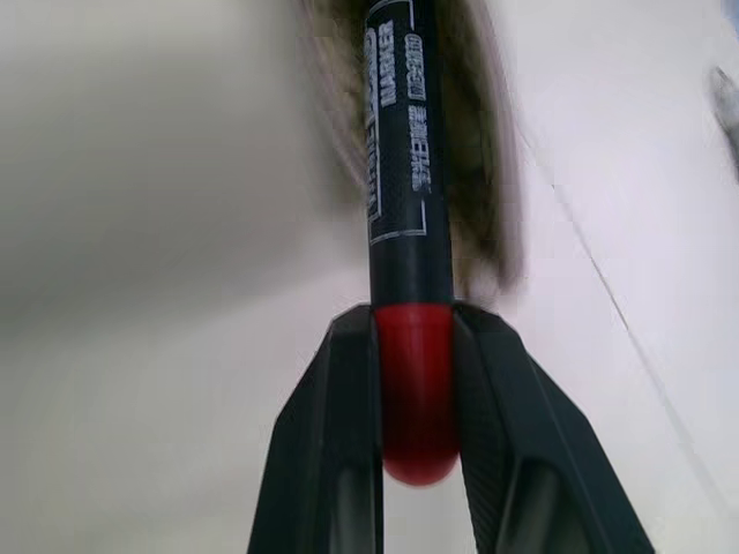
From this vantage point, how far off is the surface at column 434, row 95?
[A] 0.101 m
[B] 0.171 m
[A] 0.101 m
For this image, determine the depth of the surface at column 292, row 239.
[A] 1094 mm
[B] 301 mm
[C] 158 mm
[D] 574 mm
[C] 158 mm
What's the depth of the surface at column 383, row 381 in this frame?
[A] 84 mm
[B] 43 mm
[A] 84 mm
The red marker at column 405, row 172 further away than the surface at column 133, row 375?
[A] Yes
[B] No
[B] No
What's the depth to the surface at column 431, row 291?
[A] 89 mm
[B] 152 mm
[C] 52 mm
[A] 89 mm
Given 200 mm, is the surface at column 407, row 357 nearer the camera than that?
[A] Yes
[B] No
[A] Yes
